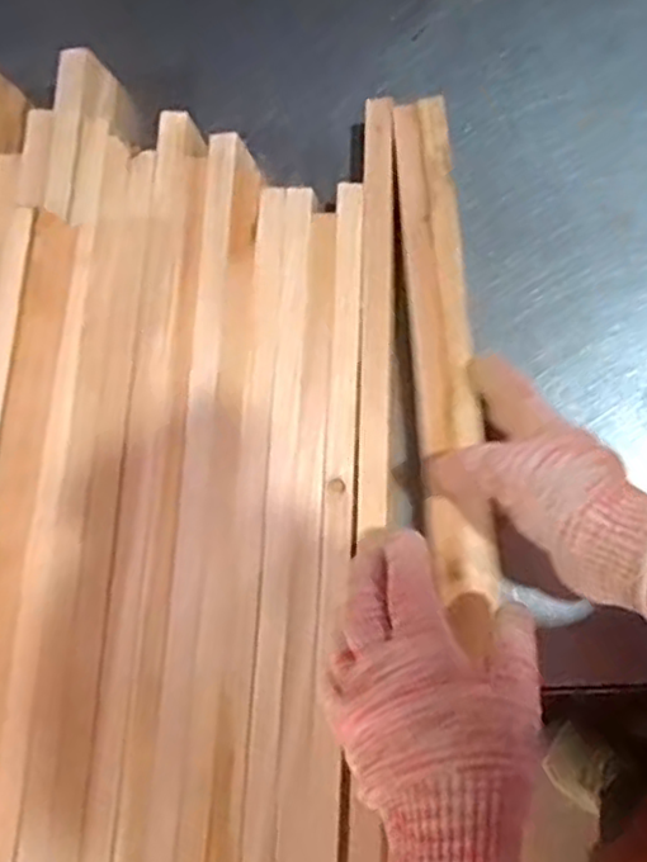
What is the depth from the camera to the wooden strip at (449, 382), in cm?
55.2
